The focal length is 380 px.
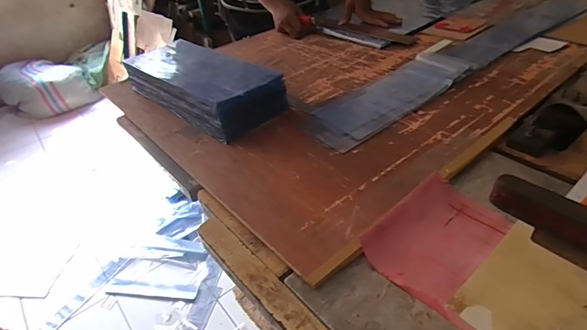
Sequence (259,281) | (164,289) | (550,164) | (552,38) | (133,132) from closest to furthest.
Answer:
(259,281) < (550,164) < (133,132) < (552,38) < (164,289)

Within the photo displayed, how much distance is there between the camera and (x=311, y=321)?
41.4 cm

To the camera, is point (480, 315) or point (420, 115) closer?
point (480, 315)

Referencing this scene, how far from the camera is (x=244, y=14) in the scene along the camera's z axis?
1446 mm

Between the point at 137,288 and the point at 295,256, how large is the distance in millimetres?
1332

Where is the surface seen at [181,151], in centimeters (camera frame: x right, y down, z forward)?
(-20.1, -2.4, 67.9)

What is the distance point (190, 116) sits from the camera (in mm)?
743

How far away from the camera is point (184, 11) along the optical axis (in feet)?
8.46

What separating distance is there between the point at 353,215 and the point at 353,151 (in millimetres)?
150

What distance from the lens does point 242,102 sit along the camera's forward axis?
0.68m

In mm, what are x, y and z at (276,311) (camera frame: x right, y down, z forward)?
(-19, 166, 427)

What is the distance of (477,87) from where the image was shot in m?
0.76

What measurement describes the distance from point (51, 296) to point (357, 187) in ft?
5.72

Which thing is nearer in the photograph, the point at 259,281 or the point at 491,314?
the point at 491,314

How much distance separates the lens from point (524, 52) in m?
0.86

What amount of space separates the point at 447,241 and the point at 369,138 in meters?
0.23

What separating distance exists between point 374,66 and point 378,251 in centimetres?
55.0

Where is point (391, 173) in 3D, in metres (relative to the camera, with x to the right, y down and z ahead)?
(0.149, 0.013, 0.575)

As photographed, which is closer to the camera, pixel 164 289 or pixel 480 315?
pixel 480 315

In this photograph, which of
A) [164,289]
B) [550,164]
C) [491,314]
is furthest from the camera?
[164,289]

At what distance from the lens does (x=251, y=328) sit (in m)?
1.37

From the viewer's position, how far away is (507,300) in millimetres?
406

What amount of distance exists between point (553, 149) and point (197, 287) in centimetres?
134.4
